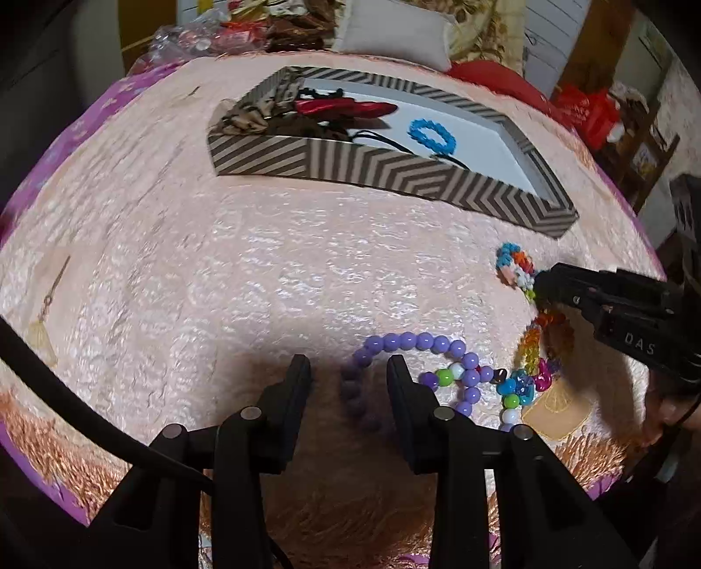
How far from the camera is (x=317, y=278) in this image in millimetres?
150

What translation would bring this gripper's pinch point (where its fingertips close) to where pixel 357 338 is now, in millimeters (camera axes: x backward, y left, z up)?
(-6, -4, 12)

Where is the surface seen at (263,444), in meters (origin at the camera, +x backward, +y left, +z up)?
(-0.067, 0.026, -0.044)

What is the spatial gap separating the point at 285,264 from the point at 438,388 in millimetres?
108

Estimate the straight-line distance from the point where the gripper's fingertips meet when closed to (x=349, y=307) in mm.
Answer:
31

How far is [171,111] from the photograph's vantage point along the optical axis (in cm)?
25.1

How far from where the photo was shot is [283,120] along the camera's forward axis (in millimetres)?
186

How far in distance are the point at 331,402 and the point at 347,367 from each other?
0.02 metres

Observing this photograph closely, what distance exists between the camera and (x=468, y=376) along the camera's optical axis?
122 millimetres

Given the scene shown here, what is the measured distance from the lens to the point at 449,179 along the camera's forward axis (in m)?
0.17

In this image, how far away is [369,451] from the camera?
0.11 meters

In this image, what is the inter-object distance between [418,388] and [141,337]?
0.14 meters

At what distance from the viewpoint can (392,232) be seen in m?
0.17

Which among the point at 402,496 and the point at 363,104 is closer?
the point at 402,496

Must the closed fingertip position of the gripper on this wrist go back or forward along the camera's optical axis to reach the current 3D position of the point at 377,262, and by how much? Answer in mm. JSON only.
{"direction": "forward", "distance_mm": 31}

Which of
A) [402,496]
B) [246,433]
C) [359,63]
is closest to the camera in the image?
[246,433]

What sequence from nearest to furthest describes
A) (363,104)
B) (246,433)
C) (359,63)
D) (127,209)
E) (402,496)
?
(246,433)
(402,496)
(127,209)
(363,104)
(359,63)

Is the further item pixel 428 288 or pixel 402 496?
pixel 428 288

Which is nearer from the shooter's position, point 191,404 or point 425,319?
point 191,404

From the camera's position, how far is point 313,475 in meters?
0.10

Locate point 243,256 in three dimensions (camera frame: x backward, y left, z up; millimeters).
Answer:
(-150, 64, 22)

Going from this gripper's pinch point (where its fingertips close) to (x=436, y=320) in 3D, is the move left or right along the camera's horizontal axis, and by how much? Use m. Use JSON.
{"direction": "right", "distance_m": 0.049}

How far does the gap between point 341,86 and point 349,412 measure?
0.38m

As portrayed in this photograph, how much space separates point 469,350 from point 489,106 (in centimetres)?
53.6

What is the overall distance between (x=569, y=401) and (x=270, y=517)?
0.641ft

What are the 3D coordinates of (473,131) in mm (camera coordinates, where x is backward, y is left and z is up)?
(-291, -167, 221)

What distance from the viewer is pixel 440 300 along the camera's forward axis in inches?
6.09
